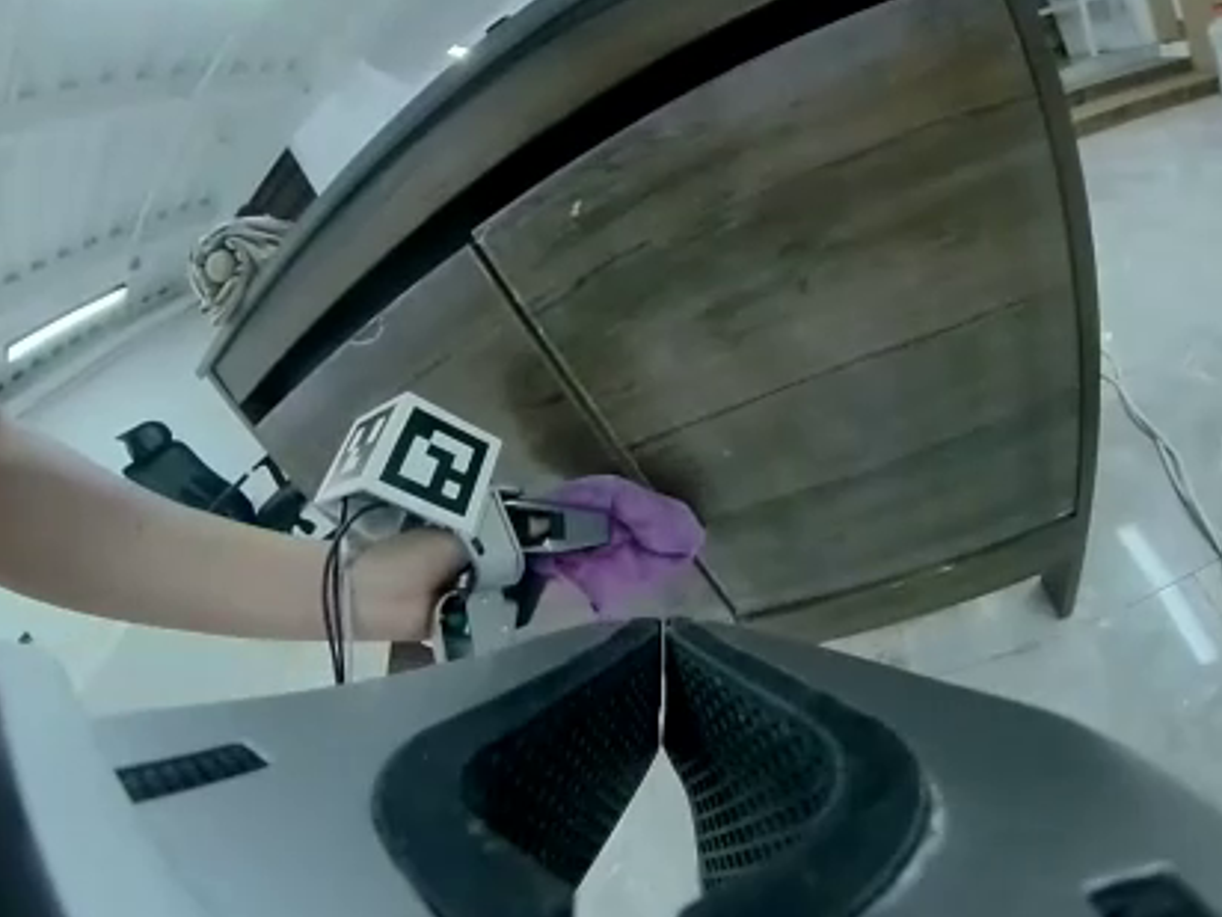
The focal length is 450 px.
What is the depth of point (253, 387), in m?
0.374
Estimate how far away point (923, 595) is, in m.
0.410
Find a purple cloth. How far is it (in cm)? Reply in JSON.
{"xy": [654, 538], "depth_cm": 35.9}
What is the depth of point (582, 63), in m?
0.218
